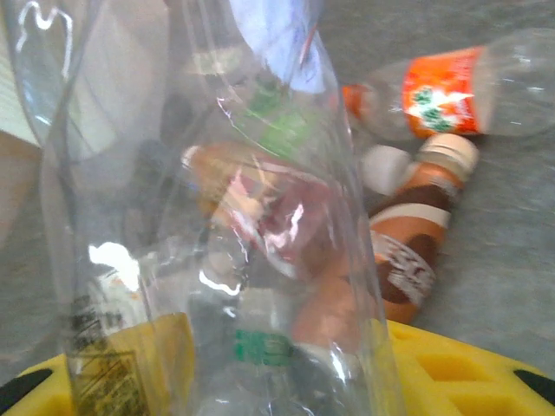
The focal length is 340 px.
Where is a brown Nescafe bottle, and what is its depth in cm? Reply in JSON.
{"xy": [409, 223], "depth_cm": 19.1}
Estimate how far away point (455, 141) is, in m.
0.215
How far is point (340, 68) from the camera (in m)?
0.334
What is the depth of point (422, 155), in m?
0.223
